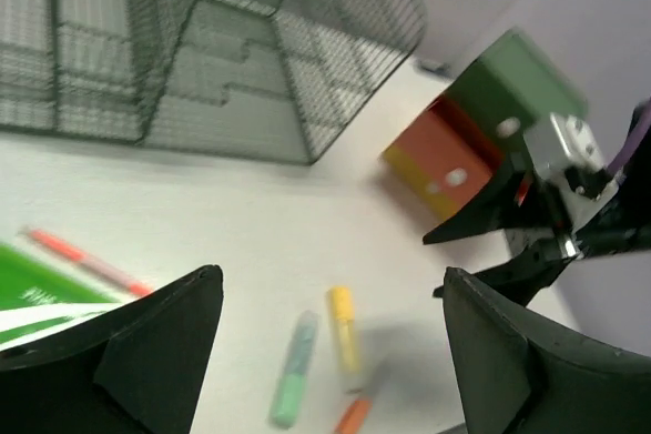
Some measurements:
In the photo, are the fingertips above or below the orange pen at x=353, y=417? Above.
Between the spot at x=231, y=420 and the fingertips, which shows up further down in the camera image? The spot at x=231, y=420.
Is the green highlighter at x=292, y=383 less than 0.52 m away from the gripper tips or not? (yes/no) Yes.
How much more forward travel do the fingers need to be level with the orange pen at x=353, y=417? About 0.047 m.
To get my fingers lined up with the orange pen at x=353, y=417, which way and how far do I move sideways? 0.012 m to the right.
